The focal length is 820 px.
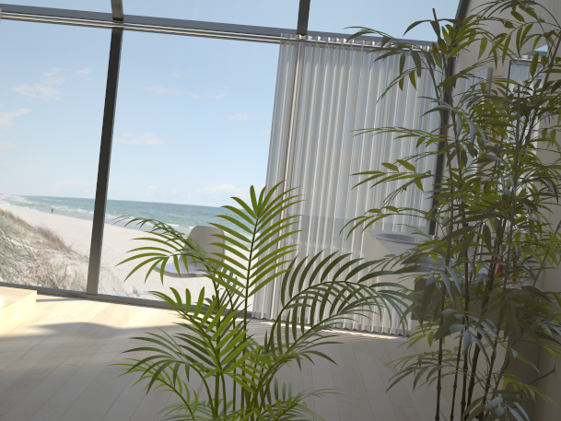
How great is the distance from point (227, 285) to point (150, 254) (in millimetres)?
411

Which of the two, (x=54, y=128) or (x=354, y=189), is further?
(x=54, y=128)

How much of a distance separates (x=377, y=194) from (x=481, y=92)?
142 inches

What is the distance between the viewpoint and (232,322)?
2469mm

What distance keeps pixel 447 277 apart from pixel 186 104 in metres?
14.5

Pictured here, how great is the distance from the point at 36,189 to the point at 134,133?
2206mm

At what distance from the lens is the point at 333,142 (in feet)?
19.3

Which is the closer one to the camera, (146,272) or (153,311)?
(153,311)

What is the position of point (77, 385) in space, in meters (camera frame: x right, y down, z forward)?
(-0.99, 0.86, 3.98)

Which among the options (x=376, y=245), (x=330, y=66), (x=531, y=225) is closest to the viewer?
(x=531, y=225)

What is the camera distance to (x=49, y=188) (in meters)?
15.7

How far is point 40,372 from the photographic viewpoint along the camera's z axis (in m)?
4.12

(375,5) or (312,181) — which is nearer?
(312,181)

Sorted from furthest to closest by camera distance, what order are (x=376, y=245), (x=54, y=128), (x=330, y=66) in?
(x=54, y=128)
(x=330, y=66)
(x=376, y=245)

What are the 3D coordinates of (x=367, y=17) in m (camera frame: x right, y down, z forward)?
(1.69, -3.78, 15.91)

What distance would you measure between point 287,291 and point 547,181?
389 centimetres

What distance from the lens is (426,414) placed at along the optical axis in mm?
4228

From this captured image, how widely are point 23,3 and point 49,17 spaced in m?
10.1

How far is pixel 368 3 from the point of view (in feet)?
52.1

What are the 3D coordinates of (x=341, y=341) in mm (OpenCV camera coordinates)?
(411, 892, 5682)

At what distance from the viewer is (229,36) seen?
583 cm

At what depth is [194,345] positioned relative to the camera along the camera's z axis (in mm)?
2446

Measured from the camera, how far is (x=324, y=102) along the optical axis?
19.4 ft
